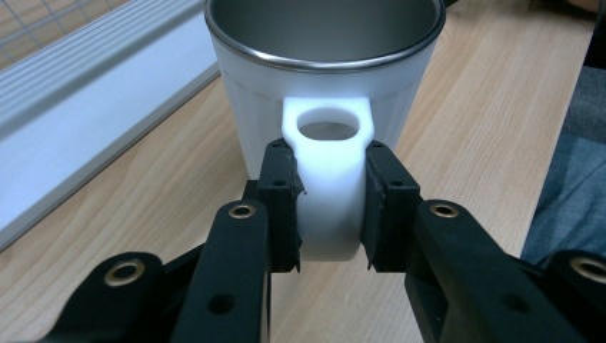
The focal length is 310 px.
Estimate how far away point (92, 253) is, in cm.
18.7
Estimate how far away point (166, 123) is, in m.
0.244
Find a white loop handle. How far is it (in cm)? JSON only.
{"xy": [338, 177], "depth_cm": 8.6}
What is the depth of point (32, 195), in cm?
19.5
